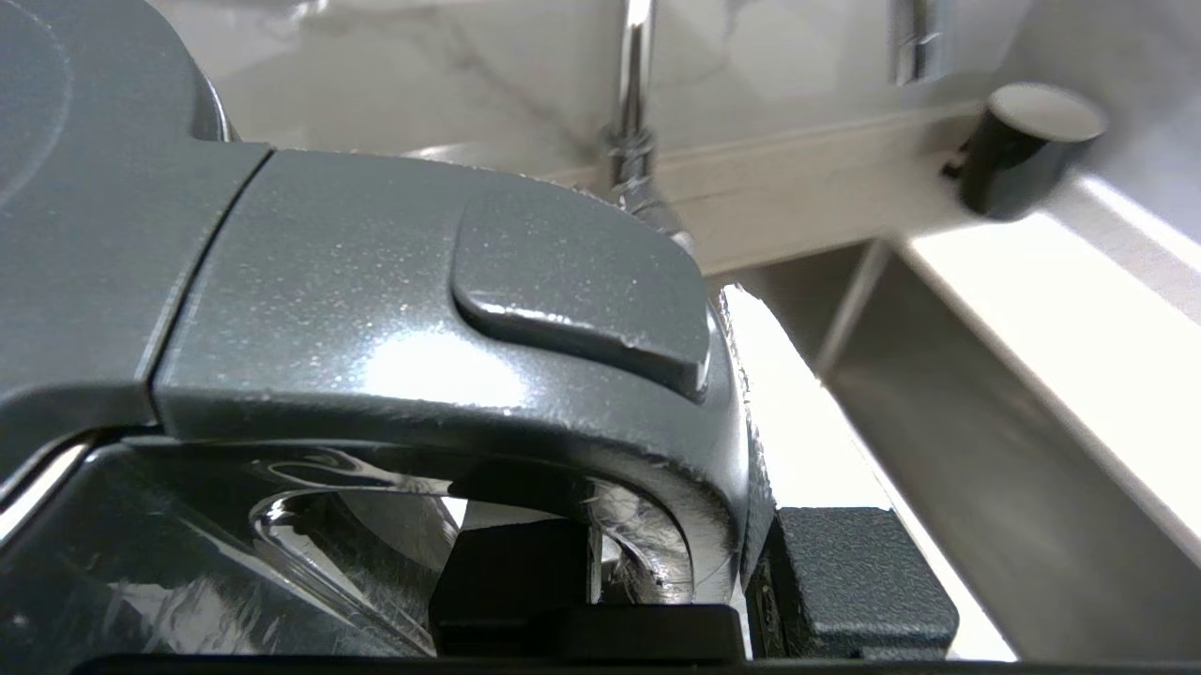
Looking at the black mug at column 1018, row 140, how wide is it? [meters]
0.087 m
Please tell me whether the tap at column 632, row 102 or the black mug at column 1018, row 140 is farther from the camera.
The black mug
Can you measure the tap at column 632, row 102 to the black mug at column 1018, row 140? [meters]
0.343 m
